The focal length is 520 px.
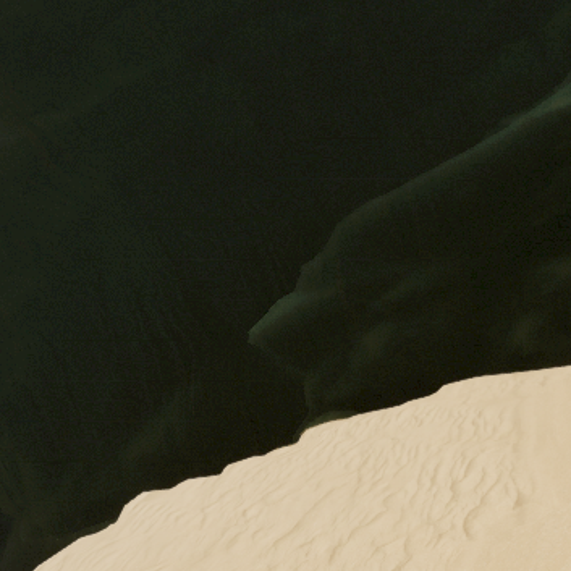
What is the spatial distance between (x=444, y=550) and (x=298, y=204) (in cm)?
1722

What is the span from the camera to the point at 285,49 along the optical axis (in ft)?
69.0

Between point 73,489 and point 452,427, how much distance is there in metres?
22.8

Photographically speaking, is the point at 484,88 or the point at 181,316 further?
the point at 181,316

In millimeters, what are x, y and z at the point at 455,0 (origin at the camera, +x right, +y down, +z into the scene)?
(6459, -10576, 20306)

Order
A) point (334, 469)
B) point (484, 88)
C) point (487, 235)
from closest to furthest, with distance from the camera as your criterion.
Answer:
point (334, 469), point (487, 235), point (484, 88)

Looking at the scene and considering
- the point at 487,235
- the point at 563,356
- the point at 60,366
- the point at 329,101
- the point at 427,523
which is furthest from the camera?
the point at 60,366

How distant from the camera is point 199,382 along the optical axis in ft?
77.5

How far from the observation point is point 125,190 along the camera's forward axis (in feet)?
79.7

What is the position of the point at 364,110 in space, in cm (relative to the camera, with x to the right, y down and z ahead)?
(334, -707, 2201)

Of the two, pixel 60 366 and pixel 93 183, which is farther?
pixel 60 366

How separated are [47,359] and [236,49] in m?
17.5

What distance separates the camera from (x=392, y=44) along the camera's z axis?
20.6 m

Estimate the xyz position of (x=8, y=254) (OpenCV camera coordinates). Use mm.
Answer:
(-12945, -1276, 25306)

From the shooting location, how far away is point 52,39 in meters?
22.3

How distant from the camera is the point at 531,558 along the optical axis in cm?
309

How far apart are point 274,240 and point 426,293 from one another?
8439 mm

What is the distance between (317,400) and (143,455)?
10.7 m

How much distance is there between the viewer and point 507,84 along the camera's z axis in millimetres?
18974

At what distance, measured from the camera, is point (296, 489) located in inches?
376

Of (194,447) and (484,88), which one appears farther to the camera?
(194,447)

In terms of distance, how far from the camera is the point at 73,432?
26.5m

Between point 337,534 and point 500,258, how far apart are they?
36.3 feet
